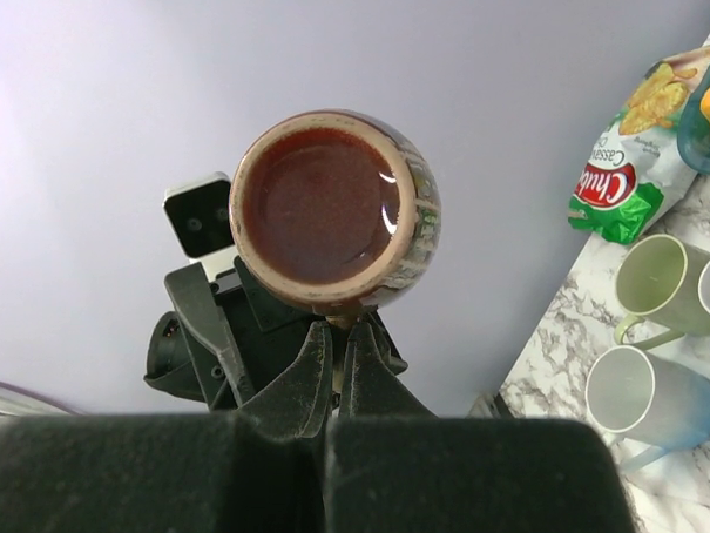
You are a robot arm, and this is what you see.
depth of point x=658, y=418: 41.0 cm
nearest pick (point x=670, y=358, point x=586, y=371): Point x=670, y=358
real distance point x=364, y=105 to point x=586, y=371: 48.4 cm
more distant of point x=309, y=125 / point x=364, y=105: Point x=364, y=105
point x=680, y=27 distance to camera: 64.5 cm
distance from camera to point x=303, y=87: 65.2 cm
